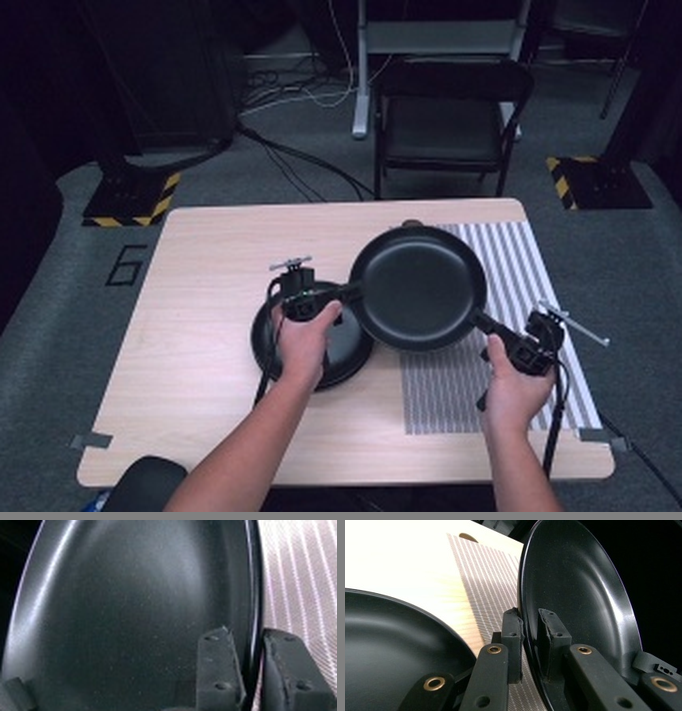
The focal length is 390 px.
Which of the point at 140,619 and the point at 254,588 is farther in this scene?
the point at 140,619

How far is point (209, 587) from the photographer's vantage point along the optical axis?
16.7 cm

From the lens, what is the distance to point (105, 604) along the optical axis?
22.7 cm

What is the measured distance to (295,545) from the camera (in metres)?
0.32

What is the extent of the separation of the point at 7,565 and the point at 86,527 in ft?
4.92

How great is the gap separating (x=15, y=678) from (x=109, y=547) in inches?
3.76

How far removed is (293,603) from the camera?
288mm

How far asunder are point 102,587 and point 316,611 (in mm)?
147

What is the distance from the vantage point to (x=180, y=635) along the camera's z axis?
0.577 feet

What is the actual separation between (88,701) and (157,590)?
0.07 m

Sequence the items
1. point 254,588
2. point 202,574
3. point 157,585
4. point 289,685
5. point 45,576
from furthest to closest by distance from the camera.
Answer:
point 45,576
point 157,585
point 202,574
point 254,588
point 289,685

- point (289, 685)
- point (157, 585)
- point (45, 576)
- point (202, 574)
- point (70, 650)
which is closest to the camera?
point (289, 685)

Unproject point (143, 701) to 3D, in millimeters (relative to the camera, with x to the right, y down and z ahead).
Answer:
(-11, 40, 184)

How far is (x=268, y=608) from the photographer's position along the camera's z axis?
0.31 m

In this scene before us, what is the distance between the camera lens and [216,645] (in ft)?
0.33

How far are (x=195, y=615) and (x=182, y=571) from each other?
0.99 inches

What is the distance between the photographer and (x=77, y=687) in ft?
0.74

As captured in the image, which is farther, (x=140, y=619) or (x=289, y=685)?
(x=140, y=619)

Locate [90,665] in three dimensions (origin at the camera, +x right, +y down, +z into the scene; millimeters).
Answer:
(-43, 28, 223)

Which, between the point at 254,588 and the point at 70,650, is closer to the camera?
the point at 254,588

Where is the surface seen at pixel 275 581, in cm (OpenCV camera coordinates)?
(9.0, -2.8, 31.8)

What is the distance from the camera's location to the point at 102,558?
23.8 cm
